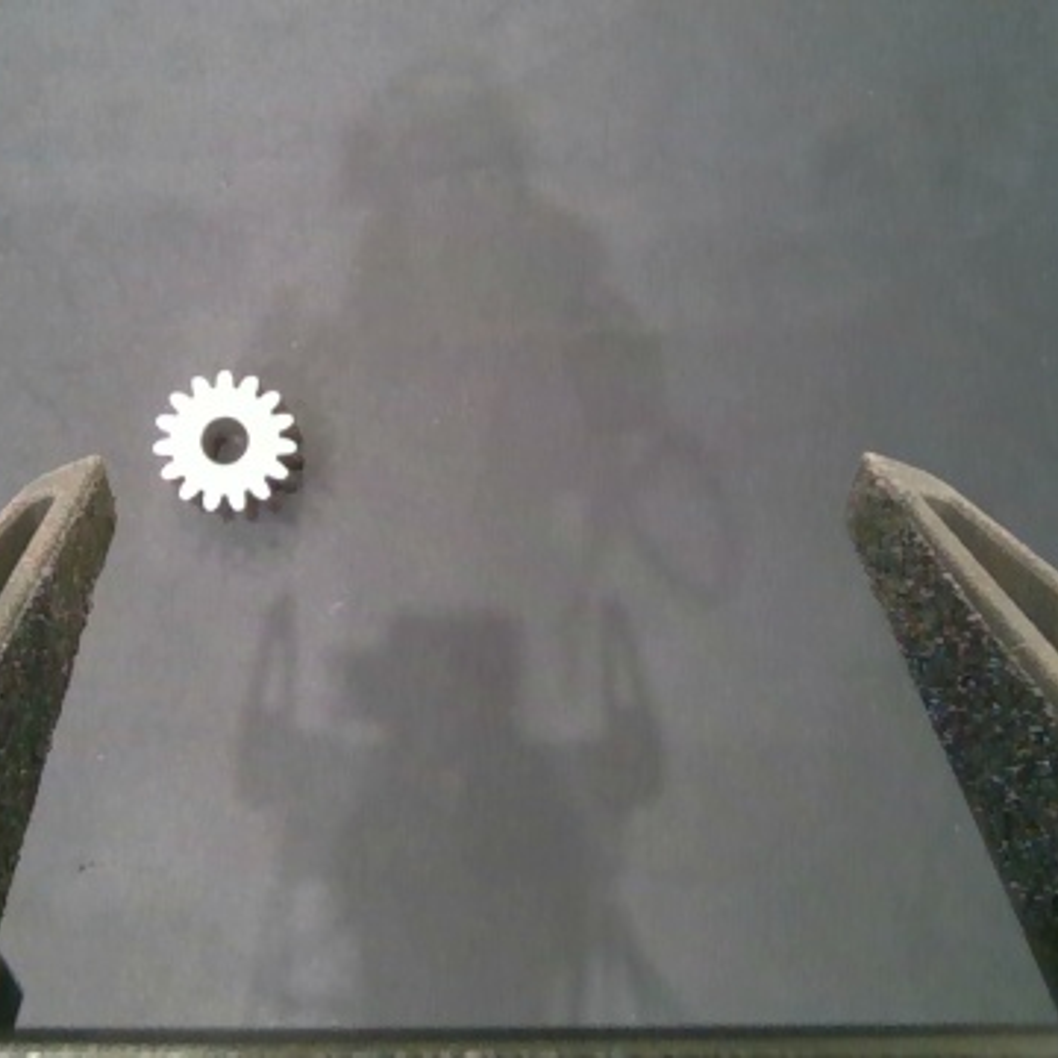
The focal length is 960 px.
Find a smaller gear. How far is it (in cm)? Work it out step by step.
Position in the image: (233, 442)
Opposite edges: (161, 435), (298, 450)
Size in pixels = sqrt((298 - 161)**2 + (450 - 435)**2) = 138 px
True size ~ 4.1 cm
Distance from the camera = focal length * true size / size in pixels = 960 * 4.1 / 138 = 28.5 cm
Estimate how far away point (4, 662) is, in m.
0.092
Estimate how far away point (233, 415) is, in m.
0.285
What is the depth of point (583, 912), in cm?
29.8
